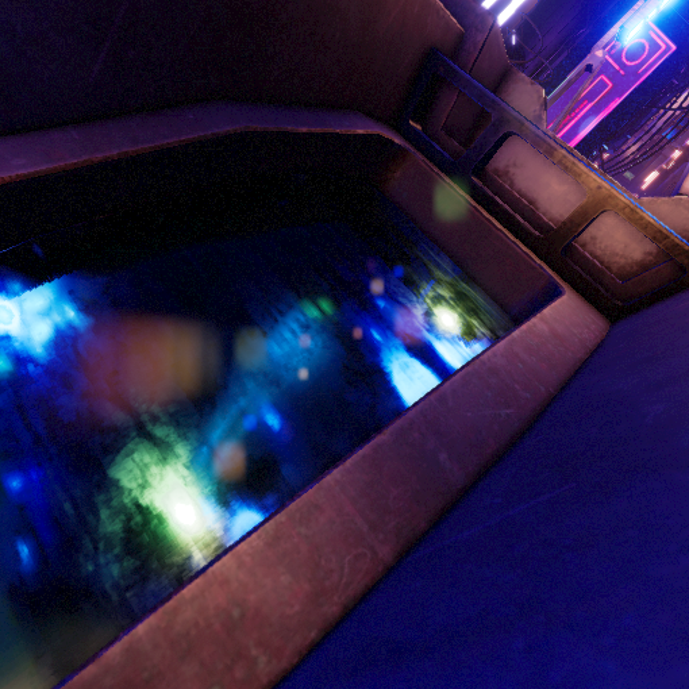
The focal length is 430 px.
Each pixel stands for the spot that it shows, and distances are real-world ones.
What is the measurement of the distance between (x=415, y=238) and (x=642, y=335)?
96 centimetres

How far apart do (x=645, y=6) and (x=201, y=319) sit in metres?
6.45

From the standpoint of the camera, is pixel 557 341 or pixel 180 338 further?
pixel 557 341

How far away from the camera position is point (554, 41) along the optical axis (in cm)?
2067

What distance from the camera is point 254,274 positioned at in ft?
4.33

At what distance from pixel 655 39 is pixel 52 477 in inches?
1128

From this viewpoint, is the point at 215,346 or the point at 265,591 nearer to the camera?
the point at 265,591

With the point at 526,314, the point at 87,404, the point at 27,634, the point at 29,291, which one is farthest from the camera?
the point at 526,314

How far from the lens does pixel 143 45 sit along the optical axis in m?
1.19

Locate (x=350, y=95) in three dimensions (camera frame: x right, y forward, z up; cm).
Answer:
(2, 184, 108)

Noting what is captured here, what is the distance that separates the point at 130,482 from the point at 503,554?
77 centimetres

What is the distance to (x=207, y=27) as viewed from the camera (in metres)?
1.28

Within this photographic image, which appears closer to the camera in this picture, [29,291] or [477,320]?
[29,291]

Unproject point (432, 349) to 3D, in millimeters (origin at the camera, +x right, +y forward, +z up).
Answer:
(284, 1400, -13)

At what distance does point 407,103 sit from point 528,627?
2.26m

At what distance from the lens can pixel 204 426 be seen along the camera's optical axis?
3.42ft

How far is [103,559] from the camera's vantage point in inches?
34.9

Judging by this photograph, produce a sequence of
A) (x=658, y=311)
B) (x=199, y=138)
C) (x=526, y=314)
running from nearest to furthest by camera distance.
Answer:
(x=199, y=138)
(x=658, y=311)
(x=526, y=314)

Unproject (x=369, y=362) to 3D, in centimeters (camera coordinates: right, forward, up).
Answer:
(7, 127, -5)

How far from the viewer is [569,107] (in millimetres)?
5102

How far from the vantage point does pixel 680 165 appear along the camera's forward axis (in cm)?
3978

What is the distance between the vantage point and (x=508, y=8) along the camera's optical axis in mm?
46268

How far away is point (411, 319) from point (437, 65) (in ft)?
4.68
